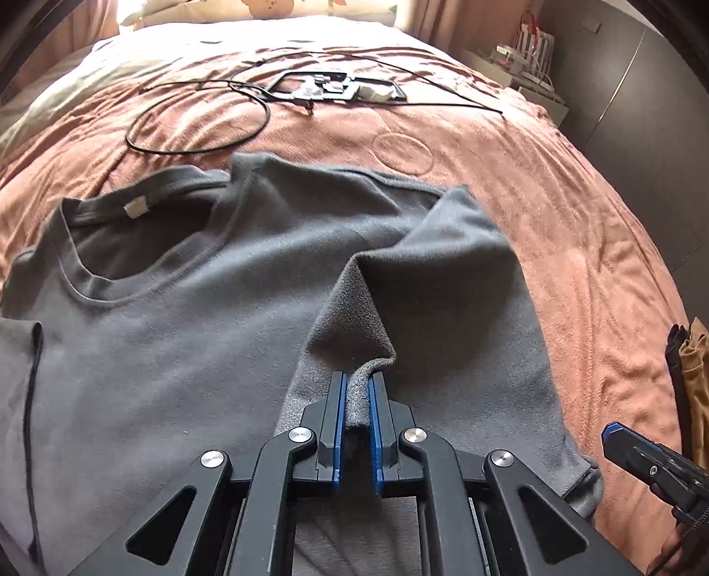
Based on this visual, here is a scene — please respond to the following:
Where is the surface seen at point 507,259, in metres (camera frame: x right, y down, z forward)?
(0.095, -0.019, 0.158)

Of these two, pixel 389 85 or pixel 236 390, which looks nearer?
pixel 236 390

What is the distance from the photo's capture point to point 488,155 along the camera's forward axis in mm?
238

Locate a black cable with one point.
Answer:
[195,118]

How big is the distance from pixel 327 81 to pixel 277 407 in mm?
344

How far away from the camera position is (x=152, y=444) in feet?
0.33

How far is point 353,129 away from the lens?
0.23 m

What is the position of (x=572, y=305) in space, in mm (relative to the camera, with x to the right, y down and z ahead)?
(177, 11, 181)

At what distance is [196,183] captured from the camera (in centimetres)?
16.7

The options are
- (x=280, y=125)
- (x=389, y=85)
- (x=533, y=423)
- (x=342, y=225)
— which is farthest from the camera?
(x=389, y=85)

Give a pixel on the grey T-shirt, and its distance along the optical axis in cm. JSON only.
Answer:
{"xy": [166, 336], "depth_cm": 13.3}

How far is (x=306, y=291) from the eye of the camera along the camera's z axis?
0.16m

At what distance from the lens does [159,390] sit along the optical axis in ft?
0.38

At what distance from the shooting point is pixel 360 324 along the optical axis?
0.13m

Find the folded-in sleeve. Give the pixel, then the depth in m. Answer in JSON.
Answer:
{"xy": [444, 272], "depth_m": 0.147}

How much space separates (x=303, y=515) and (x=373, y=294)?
114 mm

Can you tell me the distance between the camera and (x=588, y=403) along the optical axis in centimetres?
13.9

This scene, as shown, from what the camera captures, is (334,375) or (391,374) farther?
(391,374)

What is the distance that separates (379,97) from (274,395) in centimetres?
30.1

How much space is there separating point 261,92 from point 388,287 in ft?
0.94
